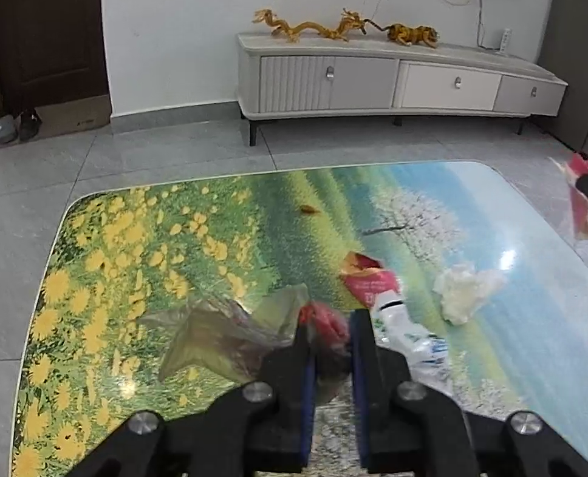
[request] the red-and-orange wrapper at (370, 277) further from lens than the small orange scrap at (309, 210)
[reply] No
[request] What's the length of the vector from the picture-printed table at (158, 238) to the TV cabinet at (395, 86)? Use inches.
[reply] 54.0 in
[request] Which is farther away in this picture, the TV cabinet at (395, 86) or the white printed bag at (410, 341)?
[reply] The TV cabinet
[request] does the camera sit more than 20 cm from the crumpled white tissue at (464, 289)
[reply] Yes
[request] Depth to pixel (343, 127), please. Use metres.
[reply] 1.627 m
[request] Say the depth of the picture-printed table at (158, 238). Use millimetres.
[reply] 357 mm
